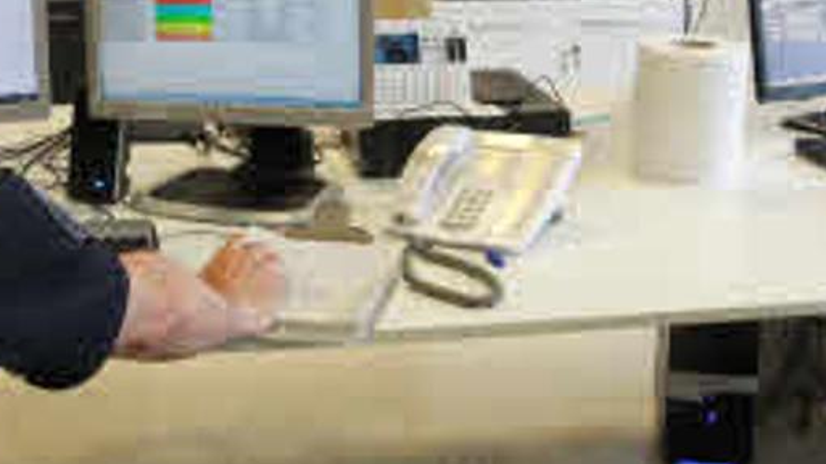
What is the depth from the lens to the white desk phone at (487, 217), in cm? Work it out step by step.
Edges: (394, 212), (564, 212)
Actual size parallel to the image plane ≈ 23.9 cm
Size in the image = 564 − 394 = 170 px
Focal length ≈ 1270 px
Depth = focal length × actual size ÷ size in the image = 1270 × 23.9 ÷ 170 = 178.5 cm
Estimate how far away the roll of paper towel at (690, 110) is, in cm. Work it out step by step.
Edges: (688, 37), (688, 185)
Actual size parallel to the image plane ≈ 23.0 cm
Size in the image = 185 − 37 = 148 px
Depth = focal length × actual size ÷ size in the image = 1270 × 23.0 ÷ 148 = 197.4 cm
